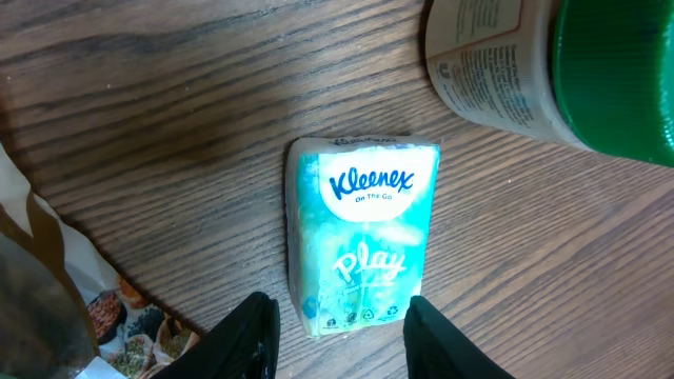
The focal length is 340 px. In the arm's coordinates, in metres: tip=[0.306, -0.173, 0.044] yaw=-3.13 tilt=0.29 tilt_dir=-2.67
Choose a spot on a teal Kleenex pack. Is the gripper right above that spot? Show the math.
Teal Kleenex pack: at (359, 178)
Going straight down, the gripper lands at: (318, 269)
Gap right in the picture ≈ 0.013 m
Gap up in the picture ≈ 0.031 m
Picture right, in the arm's axes = (cos(yaw), sin(yaw)) = (cos(-3.13), sin(-3.13)) = (-1.000, -0.012)
Picture up, in the arm's axes = (-sin(yaw), cos(yaw)) = (0.012, -1.000)
Move = gap right · picture right + gap up · picture up = 0.013 · (-1.000, -0.012) + 0.031 · (0.012, -1.000) = (-0.013, -0.031) m
Target = tip + move = (0.306, -0.173) + (-0.013, -0.031) = (0.293, -0.204) m
Distance to move = √((-0.013)² + (-0.031)²) = 0.034 m
Lined up (within 0.02 m)? 0.034 ≥ 0.02, so no
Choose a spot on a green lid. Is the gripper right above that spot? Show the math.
Green lid: at (614, 35)
Going straight down, the gripper lands at: (318, 269)
Gap right in the picture ≈ 0.047 m
Gap up in the picture ≈ 0.069 m
Picture right, in the arm's axes = (cos(yaw), sin(yaw)) = (cos(-3.13), sin(-3.13)) = (-1.000, -0.012)
Picture up, in the arm's axes = (-sin(yaw), cos(yaw)) = (0.012, -1.000)
Move = gap right · picture right + gap up · picture up = 0.047 · (-1.000, -0.012) + 0.069 · (0.012, -1.000) = (-0.046, -0.070) m
Target = tip + move = (0.306, -0.173) + (-0.046, -0.070) = (0.260, -0.243) m
Distance to move = √((-0.046)² + (-0.070)²) = 0.084 m
Lined up (within 0.02 m)? 0.084 ≥ 0.02, so no
